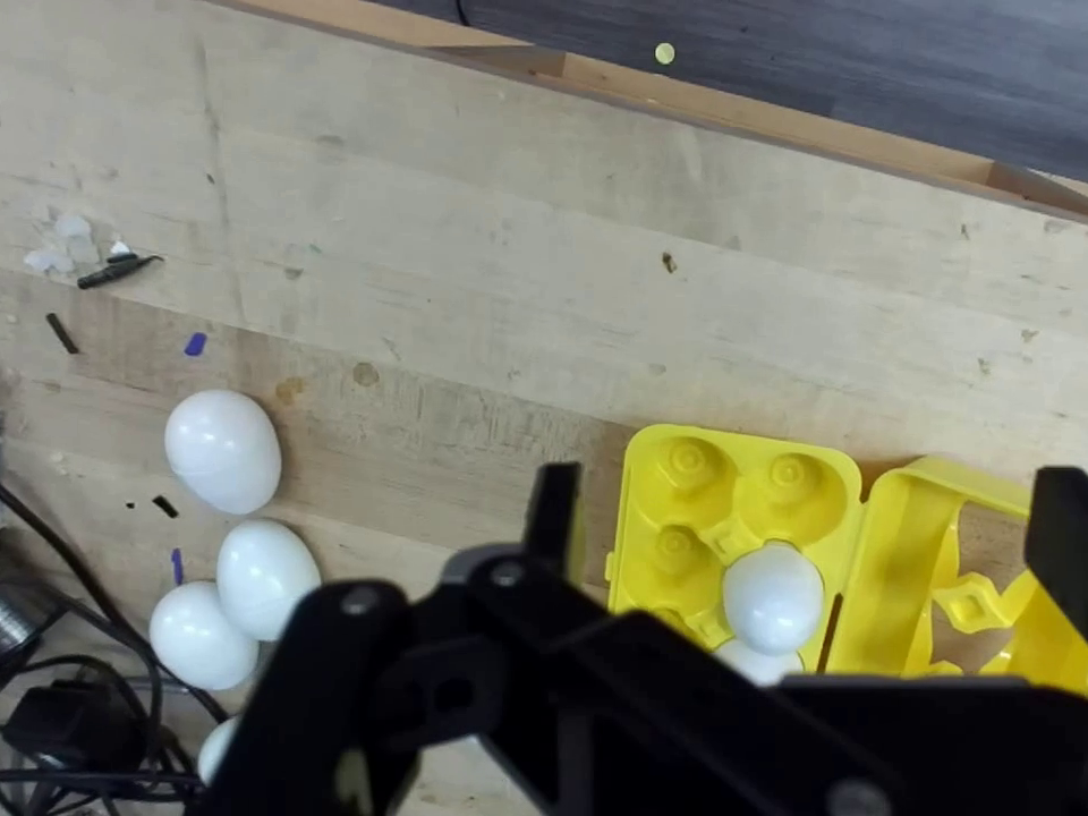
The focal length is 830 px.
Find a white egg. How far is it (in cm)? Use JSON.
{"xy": [222, 445], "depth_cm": 37.2}
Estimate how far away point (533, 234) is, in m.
0.36
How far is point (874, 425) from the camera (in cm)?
37.4
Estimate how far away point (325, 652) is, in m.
0.10
